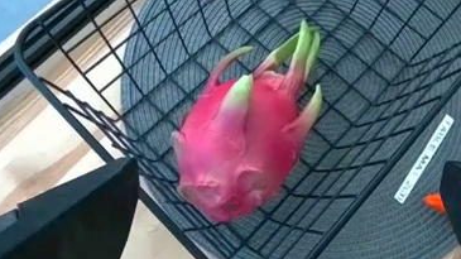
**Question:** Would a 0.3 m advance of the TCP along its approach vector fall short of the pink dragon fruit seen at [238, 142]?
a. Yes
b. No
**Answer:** b.

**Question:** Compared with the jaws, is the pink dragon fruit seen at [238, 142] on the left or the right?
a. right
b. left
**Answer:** b.

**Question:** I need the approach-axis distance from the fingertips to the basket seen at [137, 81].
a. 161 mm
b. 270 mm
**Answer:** b.

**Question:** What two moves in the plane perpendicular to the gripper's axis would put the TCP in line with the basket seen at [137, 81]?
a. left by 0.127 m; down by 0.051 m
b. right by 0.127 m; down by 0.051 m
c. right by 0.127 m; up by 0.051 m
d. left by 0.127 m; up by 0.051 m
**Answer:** a.

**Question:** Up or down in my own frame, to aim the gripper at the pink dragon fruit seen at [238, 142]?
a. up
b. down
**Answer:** b.

